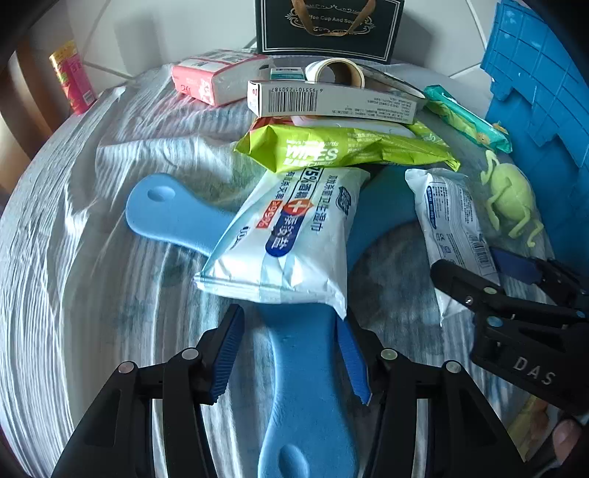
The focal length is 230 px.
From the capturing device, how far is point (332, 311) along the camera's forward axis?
110mm

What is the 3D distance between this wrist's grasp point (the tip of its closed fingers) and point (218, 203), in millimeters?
88

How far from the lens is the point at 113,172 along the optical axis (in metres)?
0.171

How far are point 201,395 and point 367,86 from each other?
0.854ft

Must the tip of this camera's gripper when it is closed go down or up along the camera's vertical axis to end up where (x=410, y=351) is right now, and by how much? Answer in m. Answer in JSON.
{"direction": "down", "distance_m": 0.024}

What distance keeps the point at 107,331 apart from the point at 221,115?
0.226m

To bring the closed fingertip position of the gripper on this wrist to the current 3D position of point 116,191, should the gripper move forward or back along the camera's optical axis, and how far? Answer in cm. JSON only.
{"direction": "forward", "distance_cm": 2.9}

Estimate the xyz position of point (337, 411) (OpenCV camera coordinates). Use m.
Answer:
(0.022, 0.075, 0.086)

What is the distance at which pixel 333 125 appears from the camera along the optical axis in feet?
0.411

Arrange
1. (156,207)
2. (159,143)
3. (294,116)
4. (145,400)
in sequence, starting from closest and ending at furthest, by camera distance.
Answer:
(145,400)
(294,116)
(156,207)
(159,143)

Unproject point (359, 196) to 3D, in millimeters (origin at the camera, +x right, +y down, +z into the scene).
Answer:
(42, -34, 132)

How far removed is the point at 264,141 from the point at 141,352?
148mm

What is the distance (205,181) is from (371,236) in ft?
0.417

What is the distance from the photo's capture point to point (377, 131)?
130 mm

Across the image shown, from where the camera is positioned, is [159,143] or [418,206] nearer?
[418,206]

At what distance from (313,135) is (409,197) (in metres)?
0.081

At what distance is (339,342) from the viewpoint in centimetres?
10.4

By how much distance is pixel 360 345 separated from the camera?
8.3cm

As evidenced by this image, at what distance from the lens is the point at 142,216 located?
13.9 centimetres

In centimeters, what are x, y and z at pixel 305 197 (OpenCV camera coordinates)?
(0.8, -2.8, 11.4)

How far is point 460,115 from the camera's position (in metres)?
0.196

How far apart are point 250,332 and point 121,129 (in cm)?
30.1

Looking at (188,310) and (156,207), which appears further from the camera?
(156,207)

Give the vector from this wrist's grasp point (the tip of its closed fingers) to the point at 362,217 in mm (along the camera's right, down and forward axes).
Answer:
(45, -56, 5)

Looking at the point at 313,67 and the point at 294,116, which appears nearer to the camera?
the point at 294,116

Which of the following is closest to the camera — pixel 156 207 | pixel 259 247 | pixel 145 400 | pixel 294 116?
pixel 145 400

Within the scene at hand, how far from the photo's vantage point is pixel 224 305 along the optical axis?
0.401ft
